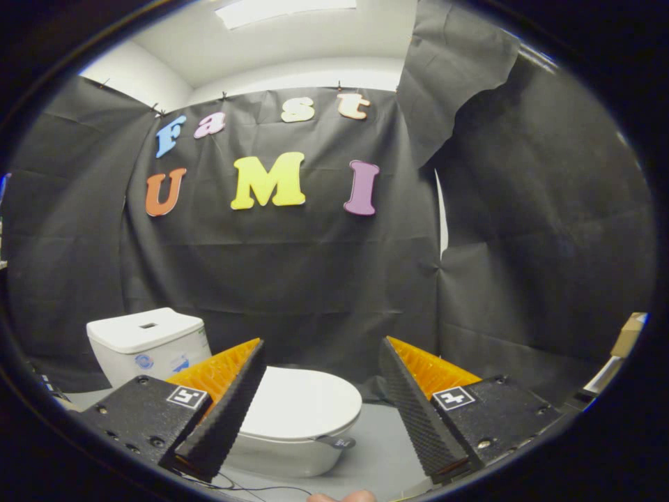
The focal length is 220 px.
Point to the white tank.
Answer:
(148,341)

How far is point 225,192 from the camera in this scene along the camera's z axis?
1.067 m

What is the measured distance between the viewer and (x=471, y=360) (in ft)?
1.796

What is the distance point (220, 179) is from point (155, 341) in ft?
3.335

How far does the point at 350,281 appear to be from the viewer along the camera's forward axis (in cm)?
107.7

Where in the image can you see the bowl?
(283, 457)

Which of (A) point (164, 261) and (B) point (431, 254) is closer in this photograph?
(B) point (431, 254)

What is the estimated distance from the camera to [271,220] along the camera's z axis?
3.485 ft

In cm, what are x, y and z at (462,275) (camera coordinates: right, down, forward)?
(46.8, 9.9, 72.2)

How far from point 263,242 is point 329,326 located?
58.2 centimetres

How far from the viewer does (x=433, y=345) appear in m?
0.894

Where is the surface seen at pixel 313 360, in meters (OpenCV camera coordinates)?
(-0.107, 0.679, 1.073)

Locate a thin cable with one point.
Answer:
[238, 484]

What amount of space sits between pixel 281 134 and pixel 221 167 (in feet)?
1.319

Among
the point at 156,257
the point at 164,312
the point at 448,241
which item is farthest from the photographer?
the point at 156,257

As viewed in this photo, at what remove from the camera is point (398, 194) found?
3.343 ft

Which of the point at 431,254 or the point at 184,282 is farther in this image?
the point at 184,282

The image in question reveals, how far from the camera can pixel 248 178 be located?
1063mm

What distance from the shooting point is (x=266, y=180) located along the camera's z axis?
106.0 centimetres

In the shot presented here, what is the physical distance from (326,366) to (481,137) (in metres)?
1.370
